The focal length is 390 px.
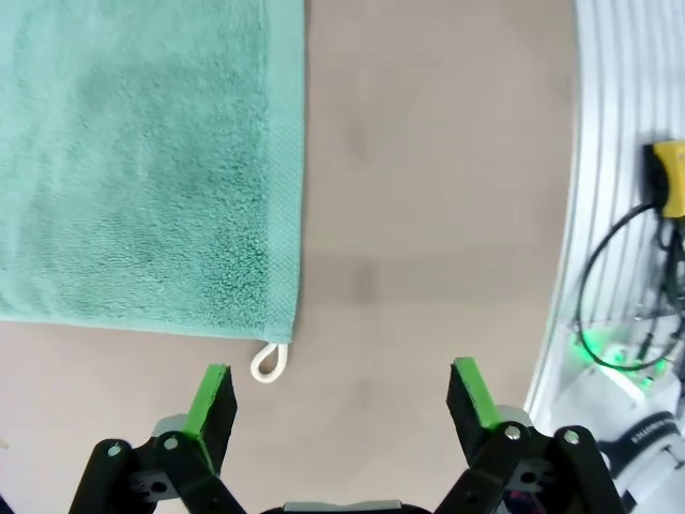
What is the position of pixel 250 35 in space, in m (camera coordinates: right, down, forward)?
(-0.044, -0.112, 0.165)

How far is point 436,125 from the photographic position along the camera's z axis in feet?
0.607

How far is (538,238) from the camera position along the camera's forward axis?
0.208 meters

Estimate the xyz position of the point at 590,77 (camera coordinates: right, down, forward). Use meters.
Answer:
(0.253, -0.190, 0.304)

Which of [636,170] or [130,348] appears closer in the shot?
[130,348]

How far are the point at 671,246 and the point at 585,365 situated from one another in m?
0.184

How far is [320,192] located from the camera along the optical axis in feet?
0.638

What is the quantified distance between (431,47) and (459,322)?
0.511 feet

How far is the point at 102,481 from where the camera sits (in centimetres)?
7.2

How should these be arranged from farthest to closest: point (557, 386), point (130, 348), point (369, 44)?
1. point (557, 386)
2. point (130, 348)
3. point (369, 44)

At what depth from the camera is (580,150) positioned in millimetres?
331

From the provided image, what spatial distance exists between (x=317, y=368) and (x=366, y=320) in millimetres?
44

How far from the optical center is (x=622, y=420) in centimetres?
32.4

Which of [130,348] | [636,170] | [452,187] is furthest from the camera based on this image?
[636,170]

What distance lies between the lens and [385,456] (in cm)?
26.2

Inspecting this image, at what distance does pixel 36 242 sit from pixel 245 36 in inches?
6.99

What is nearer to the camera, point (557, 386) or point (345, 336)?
point (345, 336)

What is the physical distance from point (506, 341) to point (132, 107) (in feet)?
0.852

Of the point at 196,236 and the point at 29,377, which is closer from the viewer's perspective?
the point at 196,236

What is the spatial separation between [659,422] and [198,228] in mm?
474

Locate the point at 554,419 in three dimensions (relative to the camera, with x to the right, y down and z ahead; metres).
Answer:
(0.276, 0.199, 0.421)

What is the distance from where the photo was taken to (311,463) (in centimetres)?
26.1

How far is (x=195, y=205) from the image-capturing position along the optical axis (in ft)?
0.632
